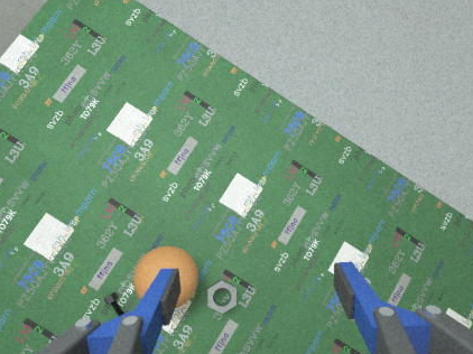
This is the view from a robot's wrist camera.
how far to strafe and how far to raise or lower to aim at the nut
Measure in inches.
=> left: 1.6 / down: 6.0
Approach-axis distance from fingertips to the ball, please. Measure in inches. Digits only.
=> 6.8
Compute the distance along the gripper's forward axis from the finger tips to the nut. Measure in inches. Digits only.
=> 7.9
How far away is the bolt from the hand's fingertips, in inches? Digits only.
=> 11.4
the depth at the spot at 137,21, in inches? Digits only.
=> 16.6
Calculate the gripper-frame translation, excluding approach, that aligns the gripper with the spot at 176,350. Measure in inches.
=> left: 3.5 / down: 8.0
